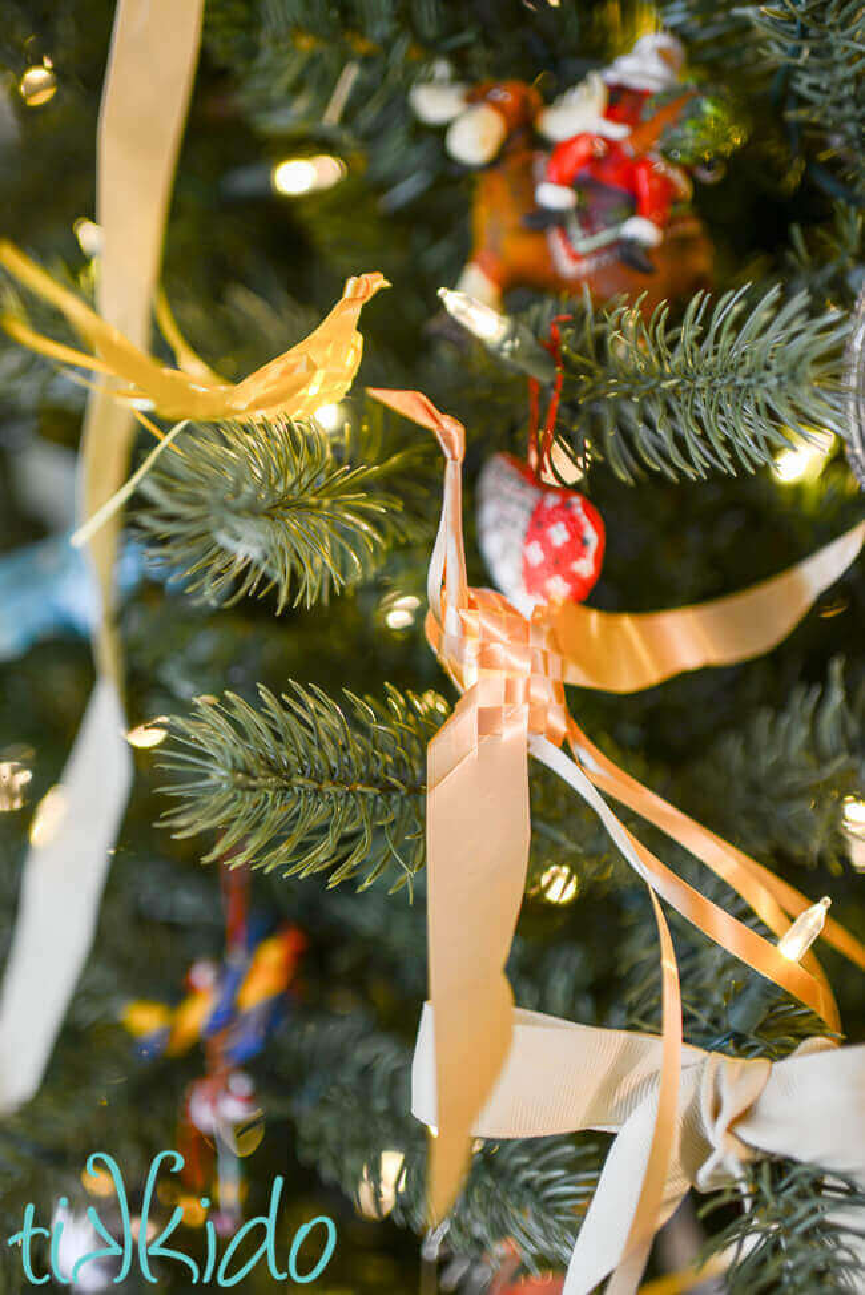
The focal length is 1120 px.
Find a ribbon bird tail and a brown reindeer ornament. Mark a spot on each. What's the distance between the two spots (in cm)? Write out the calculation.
Ribbon bird tail: at (479, 924), depth ≈ 24.4 cm
Brown reindeer ornament: at (590, 194), depth ≈ 31.0 cm
Offset in the image plane ≈ 18.8 cm
Depth offset = 31.0 - 24.4 = 6.6 cm
Straight-line distance = sqrt(offset in the image plane^2 + depth offset^2) = sqrt(18.8^2 + 6.6^2) = 19.9 cm
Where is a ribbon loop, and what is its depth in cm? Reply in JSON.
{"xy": [724, 1113], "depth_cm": 26.1}
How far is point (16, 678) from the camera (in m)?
0.406
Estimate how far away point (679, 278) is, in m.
0.316
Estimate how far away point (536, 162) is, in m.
0.324
